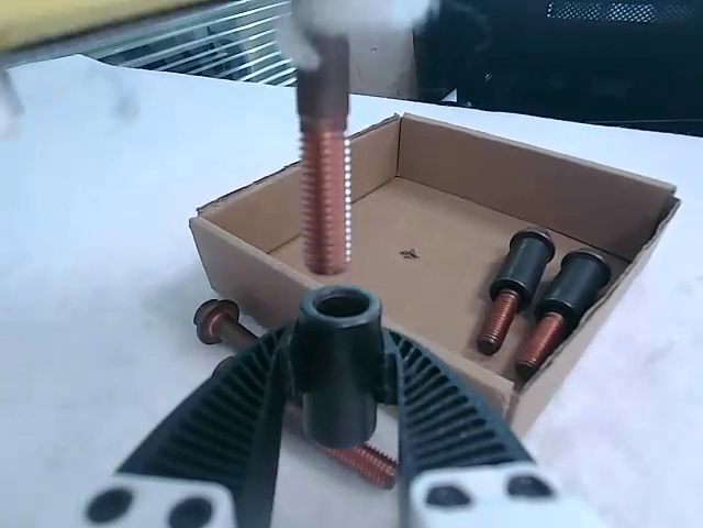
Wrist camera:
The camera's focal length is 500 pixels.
measured depth of the surface at (406, 348)	5 inches.
the surface at (131, 490) distance from viewpoint	3 inches.
more distant: the loose bolt at (221, 325) or the black sleeve at (337, 362)	The loose bolt.
camera-to-surface at (490, 277) distance	11 inches.
measured distance the black sleeve at (337, 362) to the loose bolt at (221, 325)	5 inches.
the surface at (422, 246) depth	12 inches.
